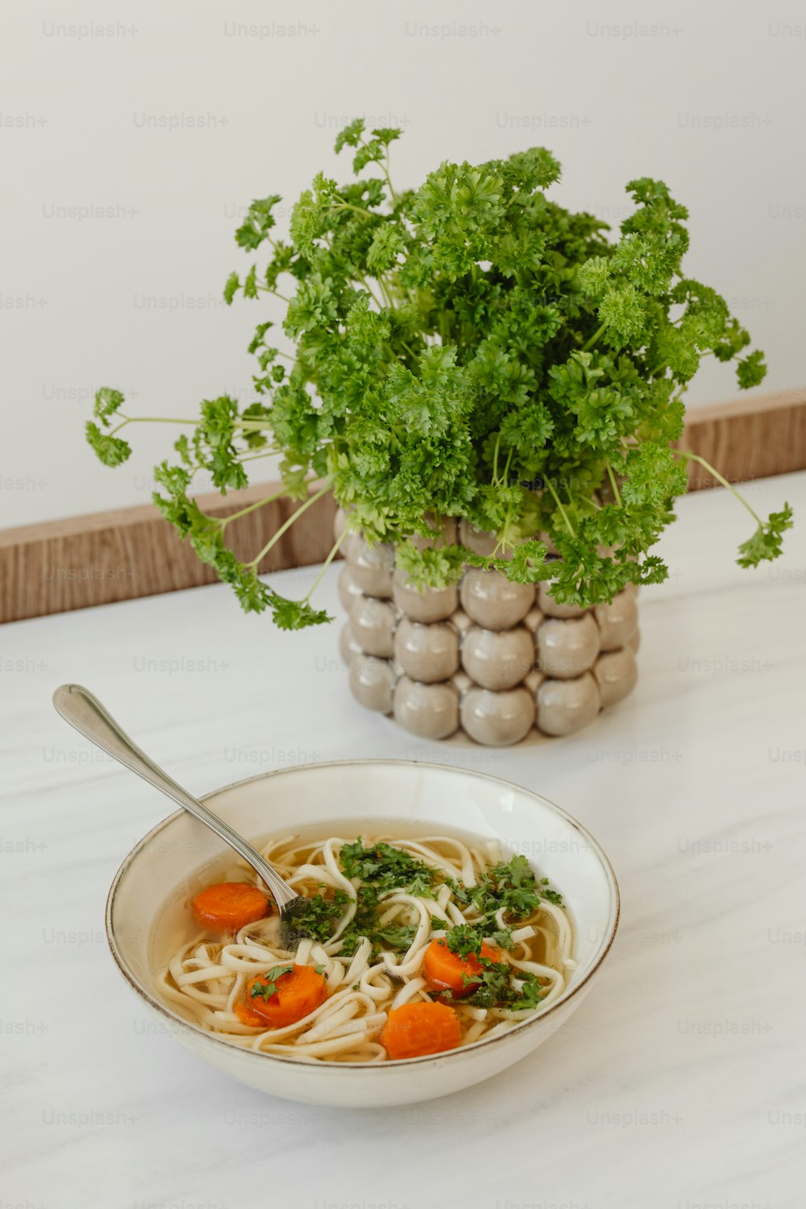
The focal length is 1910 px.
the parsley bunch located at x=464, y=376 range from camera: 72 cm
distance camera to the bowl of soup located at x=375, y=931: 71 cm
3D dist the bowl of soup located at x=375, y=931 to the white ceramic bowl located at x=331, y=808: 7 cm
